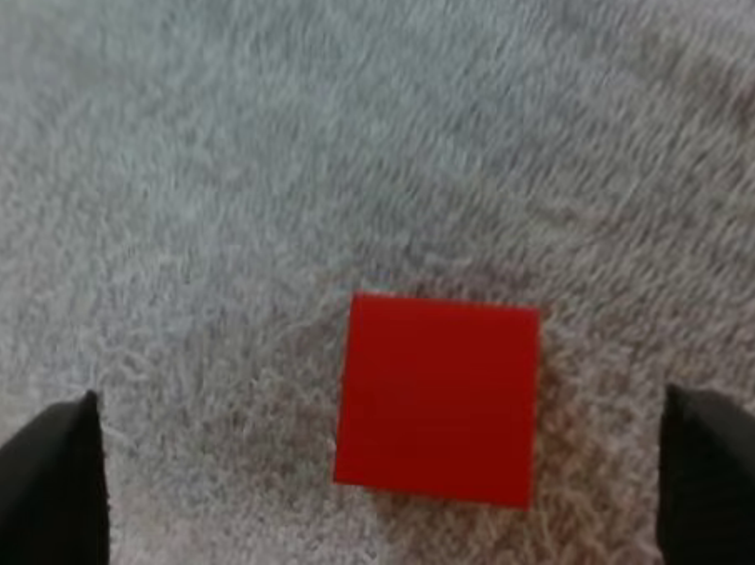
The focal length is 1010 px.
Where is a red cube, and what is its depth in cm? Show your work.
Position in the image: (437, 405)
Edge pixels: (342, 390), (534, 409)
Span in pixels = √((534 - 342)² + (409 - 390)²) = 193 px
Actual span ≈ 3.7 cm
Distance from the camera = focal length × actual span / span in pixels = 1010 × 3.7 / 193 = 19.4 cm
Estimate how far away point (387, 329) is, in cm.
20.2
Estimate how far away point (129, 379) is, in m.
0.255
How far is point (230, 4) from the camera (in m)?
0.275
